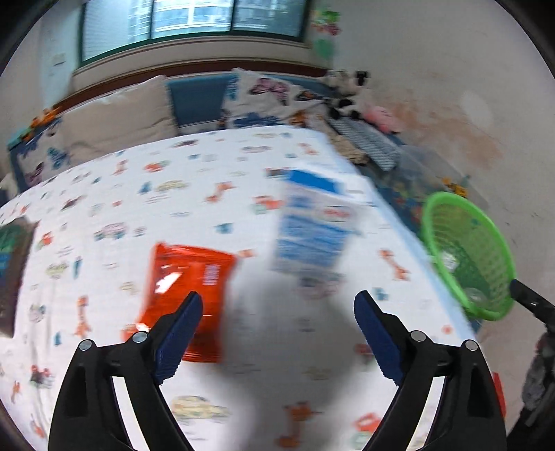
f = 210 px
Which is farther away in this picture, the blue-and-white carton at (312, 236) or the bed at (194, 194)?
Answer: bed
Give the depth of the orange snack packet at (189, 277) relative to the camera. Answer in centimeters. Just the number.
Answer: 17.1
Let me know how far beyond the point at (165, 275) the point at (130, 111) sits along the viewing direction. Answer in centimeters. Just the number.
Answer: 50.1
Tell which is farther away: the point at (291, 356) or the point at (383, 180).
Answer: point at (383, 180)
